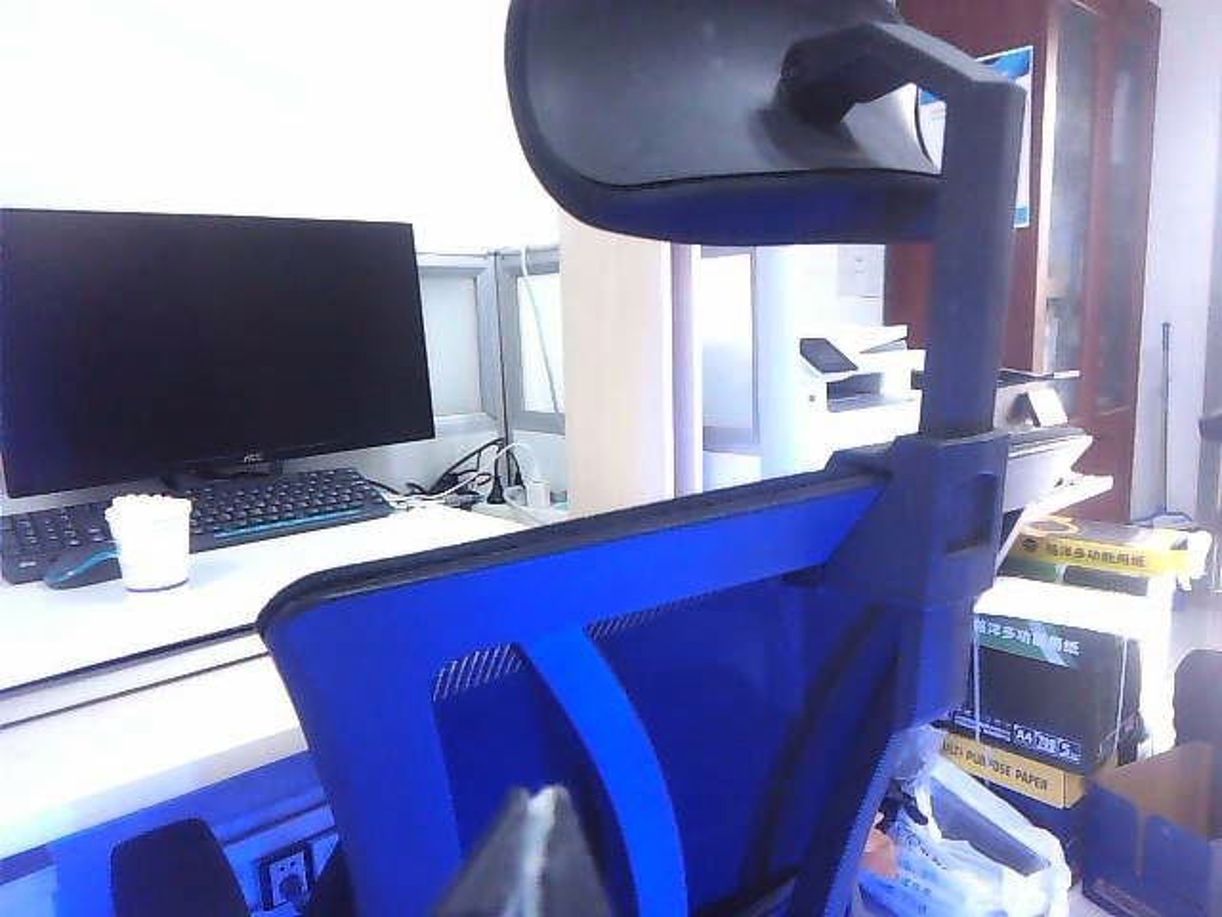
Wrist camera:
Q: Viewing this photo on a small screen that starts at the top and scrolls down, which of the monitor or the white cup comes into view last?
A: the white cup
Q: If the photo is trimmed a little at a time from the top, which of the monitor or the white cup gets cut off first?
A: the monitor
